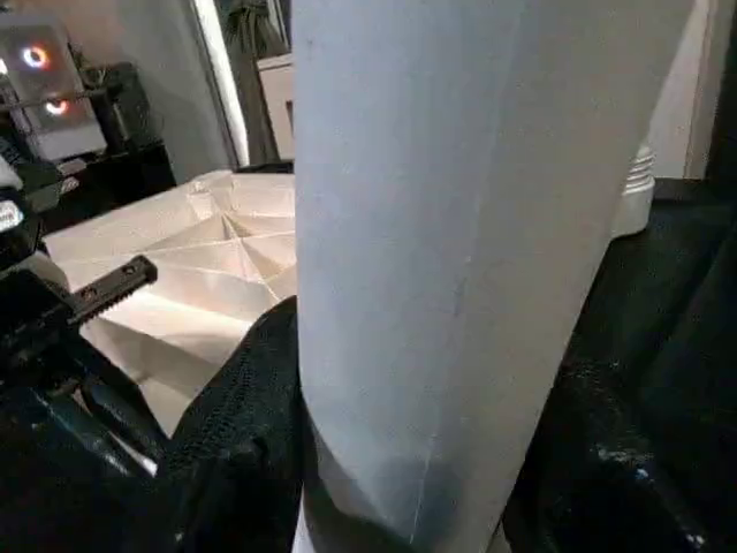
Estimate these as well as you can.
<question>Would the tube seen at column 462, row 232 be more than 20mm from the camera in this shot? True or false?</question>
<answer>true</answer>
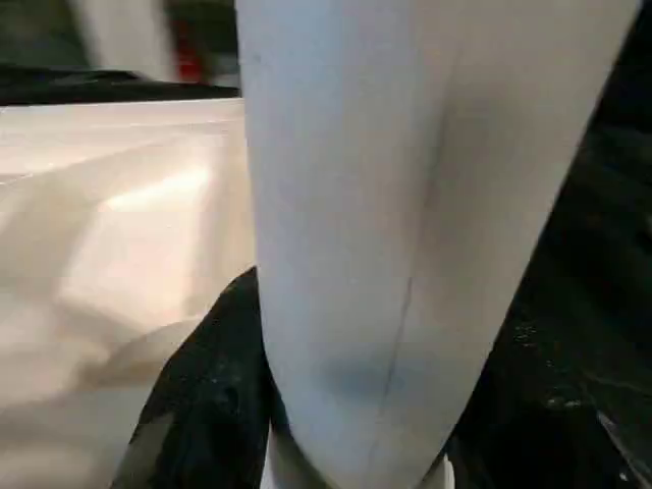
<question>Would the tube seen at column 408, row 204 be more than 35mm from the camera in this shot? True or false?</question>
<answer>true</answer>
